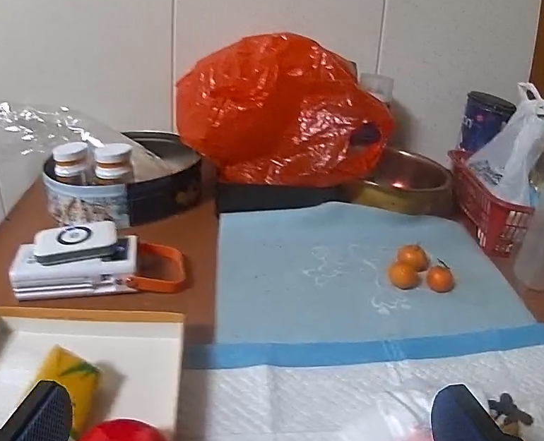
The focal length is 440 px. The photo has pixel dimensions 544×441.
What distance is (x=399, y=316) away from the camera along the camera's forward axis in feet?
1.540

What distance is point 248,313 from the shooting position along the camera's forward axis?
0.457 meters

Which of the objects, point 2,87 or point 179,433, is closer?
point 179,433

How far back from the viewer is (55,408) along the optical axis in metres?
0.091

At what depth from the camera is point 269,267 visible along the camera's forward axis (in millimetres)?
536

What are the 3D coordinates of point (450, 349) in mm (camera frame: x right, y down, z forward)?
(192, 133, 422)

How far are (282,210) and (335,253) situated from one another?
10.2 centimetres

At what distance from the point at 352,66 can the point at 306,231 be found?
0.321m

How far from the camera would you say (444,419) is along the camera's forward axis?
0.098 meters

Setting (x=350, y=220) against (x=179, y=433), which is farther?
(x=350, y=220)

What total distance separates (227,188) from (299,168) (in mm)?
106

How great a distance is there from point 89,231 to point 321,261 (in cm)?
28.9

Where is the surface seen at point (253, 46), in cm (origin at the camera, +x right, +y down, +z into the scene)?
(-2.6, -26.6, 62.6)

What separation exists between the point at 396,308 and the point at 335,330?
0.089 m

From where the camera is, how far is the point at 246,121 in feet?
1.931

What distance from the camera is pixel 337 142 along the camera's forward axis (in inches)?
23.38

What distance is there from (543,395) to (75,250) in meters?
0.527

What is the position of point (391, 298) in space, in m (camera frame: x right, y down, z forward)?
(0.143, 0.090, 0.497)

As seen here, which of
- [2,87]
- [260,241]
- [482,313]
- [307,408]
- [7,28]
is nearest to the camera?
[307,408]

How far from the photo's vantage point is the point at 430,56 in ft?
2.678

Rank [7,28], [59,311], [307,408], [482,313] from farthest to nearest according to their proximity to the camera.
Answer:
[7,28]
[482,313]
[59,311]
[307,408]

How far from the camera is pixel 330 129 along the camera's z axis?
59.9 centimetres

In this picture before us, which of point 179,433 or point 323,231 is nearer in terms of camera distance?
point 179,433
